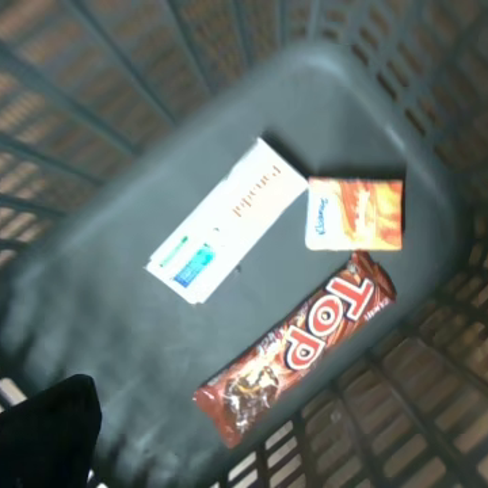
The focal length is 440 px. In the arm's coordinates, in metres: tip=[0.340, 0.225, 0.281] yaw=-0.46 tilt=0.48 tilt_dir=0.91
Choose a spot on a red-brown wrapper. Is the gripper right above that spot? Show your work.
Red-brown wrapper: at (237, 395)
Where the gripper would land: (272, 292)
Error right in the picture ≈ -0.026 m
Error up in the picture ≈ -0.078 m
Picture right, in the arm's axes = (cos(yaw), sin(yaw)) = (cos(-0.46), sin(-0.46)) = (0.896, -0.444)
Picture up, in the arm's axes = (-sin(yaw), cos(yaw)) = (0.444, 0.896)
Move = error right × picture right + error up × picture up = -0.026 × (0.896, -0.444) + (-0.078) × (0.444, 0.896) = (-0.058, -0.058) m
Target = tip + move = (0.340, 0.225) + (-0.058, -0.058) = (0.282, 0.167) m
Length of the move = √((-0.058)² + (-0.058)²) = 0.082 m
Lined up (within 0.02 m)? 0.082 ≥ 0.02, so no
